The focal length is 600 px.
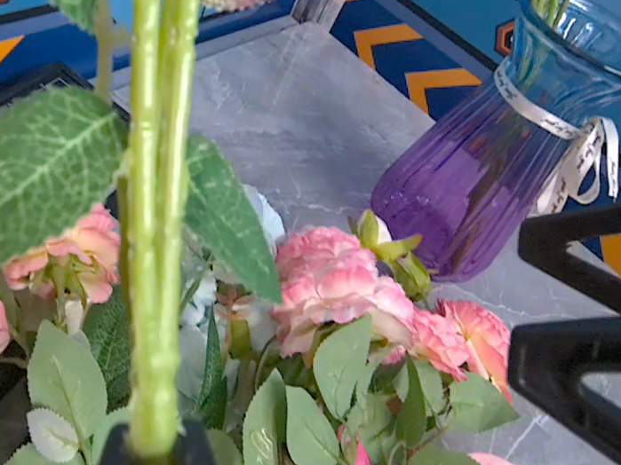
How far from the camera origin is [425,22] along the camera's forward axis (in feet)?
2.395

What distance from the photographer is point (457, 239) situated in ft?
1.727

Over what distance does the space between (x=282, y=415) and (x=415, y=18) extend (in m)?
0.544

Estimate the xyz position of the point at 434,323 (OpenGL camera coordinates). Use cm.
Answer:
(7.3, -5.0, -43.4)

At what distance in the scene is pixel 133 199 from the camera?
7.9cm

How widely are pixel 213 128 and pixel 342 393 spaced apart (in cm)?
29.1

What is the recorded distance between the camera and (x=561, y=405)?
0.168 m

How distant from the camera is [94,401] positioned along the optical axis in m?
0.294

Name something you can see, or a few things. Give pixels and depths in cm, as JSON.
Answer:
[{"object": "pink flowers", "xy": [338, 283], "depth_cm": 35.5}]

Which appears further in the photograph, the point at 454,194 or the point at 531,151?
the point at 454,194

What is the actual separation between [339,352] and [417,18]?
0.499m

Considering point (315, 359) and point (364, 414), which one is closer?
point (315, 359)

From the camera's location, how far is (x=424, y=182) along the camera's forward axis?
20.38 inches

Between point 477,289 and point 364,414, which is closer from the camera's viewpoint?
point 364,414

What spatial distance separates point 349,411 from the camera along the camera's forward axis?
0.358 meters

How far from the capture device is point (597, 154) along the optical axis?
0.461 metres

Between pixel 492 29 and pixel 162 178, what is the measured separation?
2.226 feet

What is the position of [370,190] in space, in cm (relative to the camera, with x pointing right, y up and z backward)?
(5.1, 4.2, -60.5)
